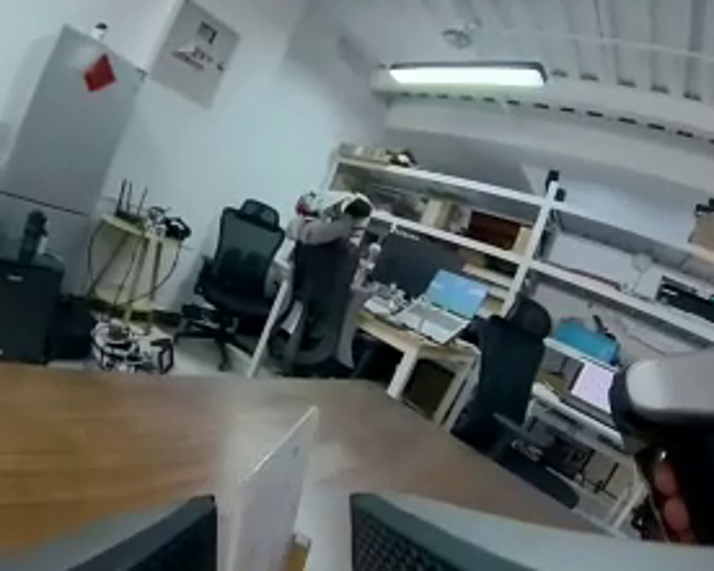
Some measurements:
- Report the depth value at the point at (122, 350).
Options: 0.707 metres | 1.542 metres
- 1.542 metres
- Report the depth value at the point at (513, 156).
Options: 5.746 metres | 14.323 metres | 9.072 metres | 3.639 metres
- 3.639 metres
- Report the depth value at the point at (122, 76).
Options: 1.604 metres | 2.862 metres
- 1.604 metres
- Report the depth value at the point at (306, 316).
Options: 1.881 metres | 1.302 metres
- 1.881 metres
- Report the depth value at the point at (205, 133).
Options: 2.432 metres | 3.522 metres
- 2.432 metres
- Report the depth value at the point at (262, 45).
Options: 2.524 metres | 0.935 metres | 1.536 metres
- 2.524 metres
